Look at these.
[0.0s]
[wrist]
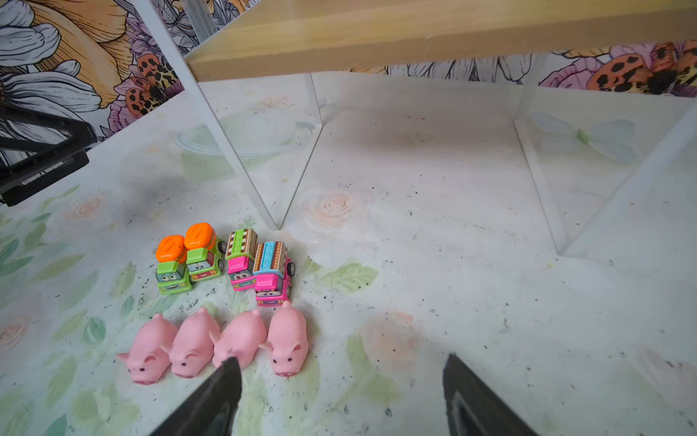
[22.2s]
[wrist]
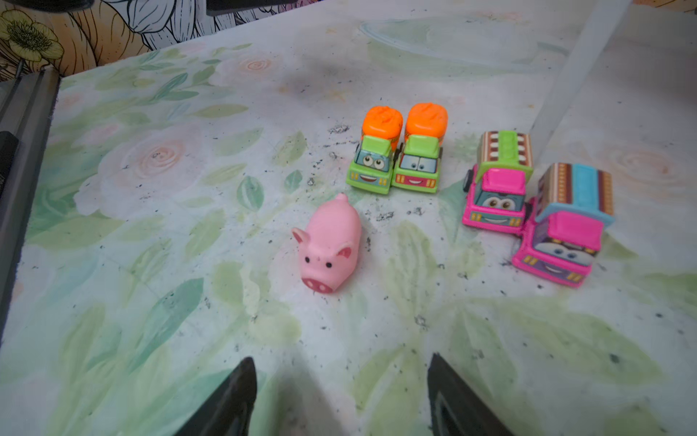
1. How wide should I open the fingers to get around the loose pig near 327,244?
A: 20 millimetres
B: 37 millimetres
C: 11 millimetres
B
